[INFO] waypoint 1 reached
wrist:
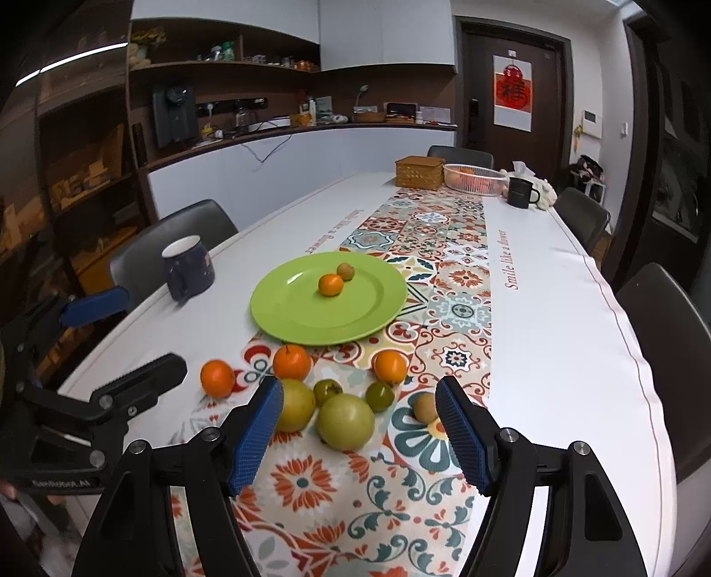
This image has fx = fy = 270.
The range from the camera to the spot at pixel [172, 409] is 0.247 m.
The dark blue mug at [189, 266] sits 0.396 m from the camera.
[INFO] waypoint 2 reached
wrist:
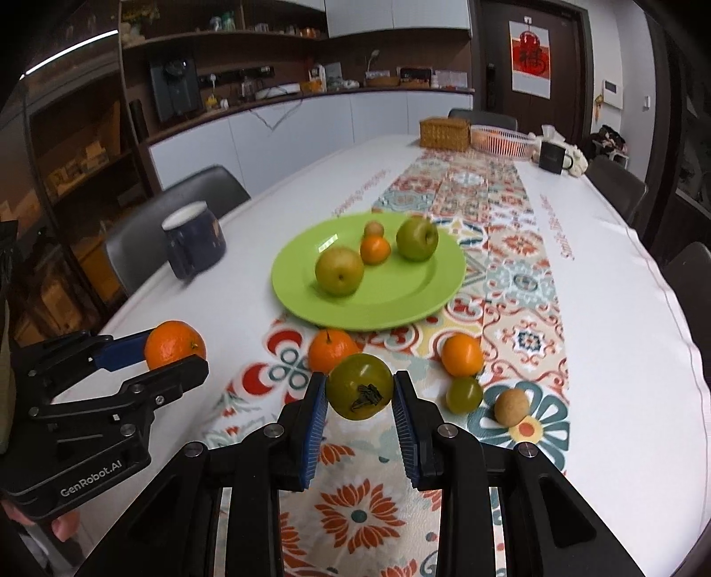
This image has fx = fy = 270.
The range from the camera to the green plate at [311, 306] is 0.265 m.
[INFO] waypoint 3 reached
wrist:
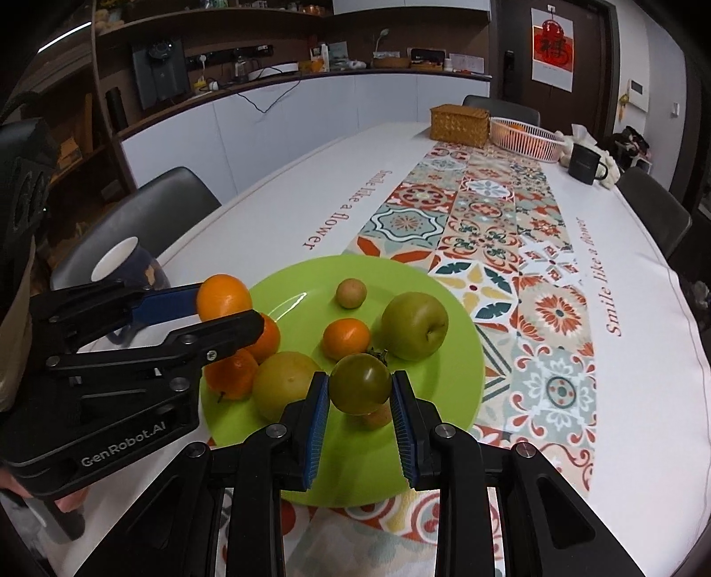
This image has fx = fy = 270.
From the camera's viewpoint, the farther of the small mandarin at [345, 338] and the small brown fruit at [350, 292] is the small brown fruit.
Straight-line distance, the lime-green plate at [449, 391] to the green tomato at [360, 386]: 0.098 m.
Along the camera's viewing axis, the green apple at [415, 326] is 0.181 m out.
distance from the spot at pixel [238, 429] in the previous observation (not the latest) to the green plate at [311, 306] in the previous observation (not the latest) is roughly 0.135 m
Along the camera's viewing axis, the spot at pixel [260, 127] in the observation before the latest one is 1.044 m out.
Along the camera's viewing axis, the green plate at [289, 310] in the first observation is 0.377 m out.
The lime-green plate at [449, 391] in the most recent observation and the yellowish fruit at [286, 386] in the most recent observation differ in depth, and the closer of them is the yellowish fruit.
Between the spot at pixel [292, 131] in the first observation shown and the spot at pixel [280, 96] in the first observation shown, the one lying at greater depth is the spot at pixel [280, 96] in the first observation shown.
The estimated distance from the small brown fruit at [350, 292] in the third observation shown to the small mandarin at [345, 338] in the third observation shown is 0.051 m.
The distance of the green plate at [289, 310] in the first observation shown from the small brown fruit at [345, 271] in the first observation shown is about 0.106 m.
